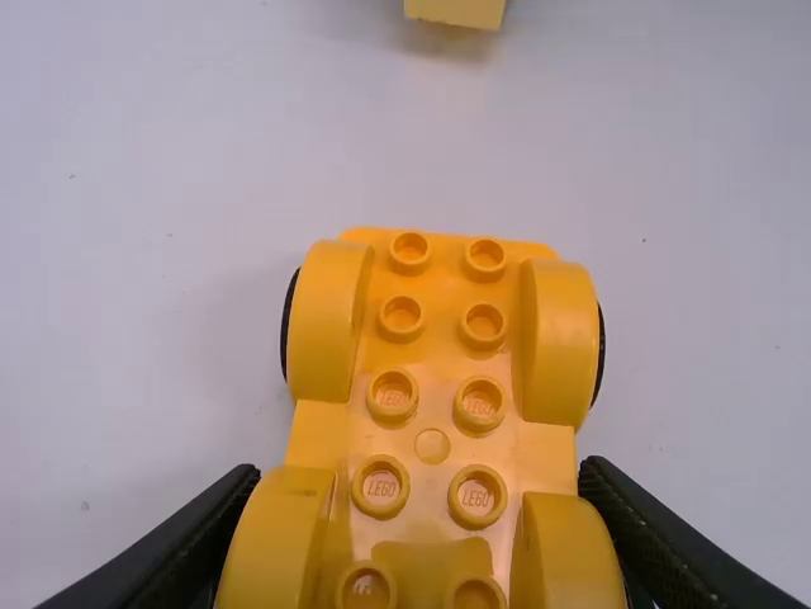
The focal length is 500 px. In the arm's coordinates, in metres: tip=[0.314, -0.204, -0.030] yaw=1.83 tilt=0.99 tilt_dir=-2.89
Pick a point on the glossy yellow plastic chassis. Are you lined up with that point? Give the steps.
Glossy yellow plastic chassis: at (431, 411)
Going straight down, the gripper lands at: (418, 489)
Offset right in the picture ≈ 0.003 m
Offset up in the picture ≈ 0.010 m
Picture right, in the arm's axes = (cos(yaw), sin(yaw)) = (cos(1.83), sin(1.83)) = (-0.256, 0.967)
Picture up, in the arm's axes = (-sin(yaw), cos(yaw)) = (-0.967, -0.256)
Move = offset right × picture right + offset up × picture up = 0.003 × (-0.256, 0.967) + 0.010 × (-0.967, -0.256) = (-0.010, 0.000) m
Target = tip + move = (0.314, -0.204) + (-0.010, 0.000) = (0.304, -0.204) m
Length of the move = √((-0.010)² + 0.000²) = 0.010 m
Lined up (within 0.02 m)? 0.010 < 0.02, so yes
